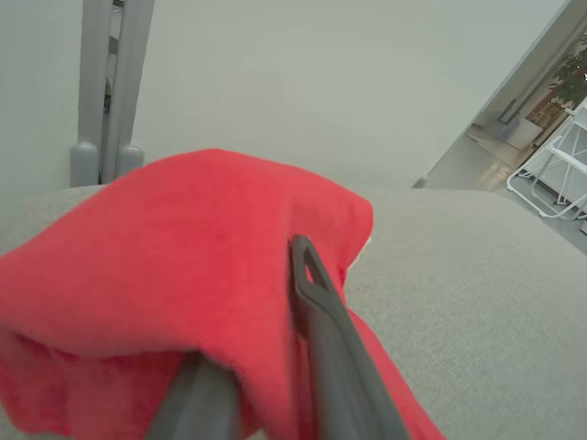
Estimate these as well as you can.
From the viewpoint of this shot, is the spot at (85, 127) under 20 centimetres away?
No
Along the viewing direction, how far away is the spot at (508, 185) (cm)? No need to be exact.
Roughly 308 centimetres
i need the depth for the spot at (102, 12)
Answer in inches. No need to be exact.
Roughly 15 inches
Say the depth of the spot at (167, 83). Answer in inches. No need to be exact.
Roughly 19 inches
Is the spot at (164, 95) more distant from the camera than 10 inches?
Yes
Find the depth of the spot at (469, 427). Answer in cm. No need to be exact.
Roughly 23 centimetres
